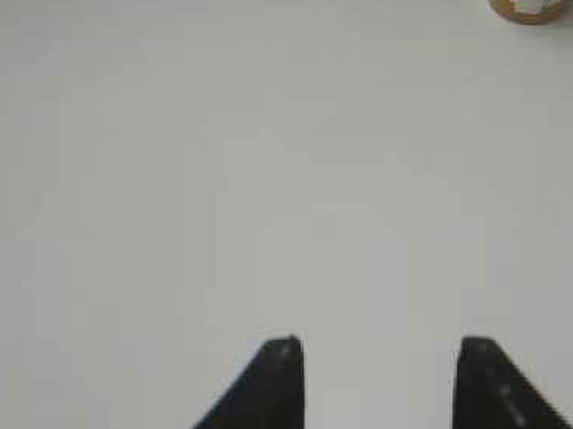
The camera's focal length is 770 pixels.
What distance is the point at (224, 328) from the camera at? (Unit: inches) 14 in
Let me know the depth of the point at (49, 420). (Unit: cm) 34 cm
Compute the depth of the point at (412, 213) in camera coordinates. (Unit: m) 0.39 m
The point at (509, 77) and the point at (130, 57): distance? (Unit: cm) 23 cm
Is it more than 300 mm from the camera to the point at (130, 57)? yes
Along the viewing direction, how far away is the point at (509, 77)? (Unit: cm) 45 cm
